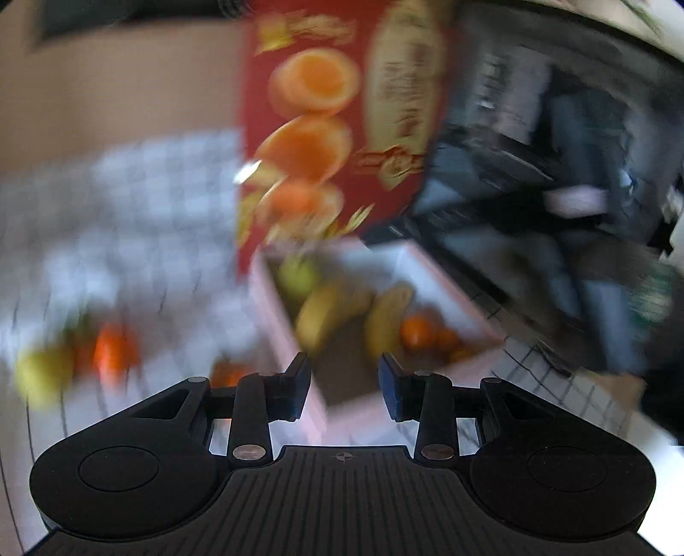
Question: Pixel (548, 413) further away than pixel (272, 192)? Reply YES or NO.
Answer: NO

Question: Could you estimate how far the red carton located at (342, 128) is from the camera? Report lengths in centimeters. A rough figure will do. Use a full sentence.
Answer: The red carton located at (342, 128) lies at roughly 30 cm from the camera.

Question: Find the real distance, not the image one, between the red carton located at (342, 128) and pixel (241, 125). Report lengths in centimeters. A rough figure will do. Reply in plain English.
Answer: Straight-line distance, the red carton located at (342, 128) to pixel (241, 125): 10 cm.

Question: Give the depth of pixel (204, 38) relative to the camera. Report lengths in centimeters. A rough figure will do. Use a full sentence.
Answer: The distance between the camera and pixel (204, 38) comes out to 24 cm.

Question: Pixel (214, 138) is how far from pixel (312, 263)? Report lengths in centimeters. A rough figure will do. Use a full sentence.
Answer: Pixel (312, 263) and pixel (214, 138) sit about 19 cm from each other.

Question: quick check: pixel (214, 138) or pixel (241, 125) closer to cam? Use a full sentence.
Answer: Comparing how far pixel (214, 138) and pixel (241, 125) are from the camera, the nearer is pixel (241, 125).

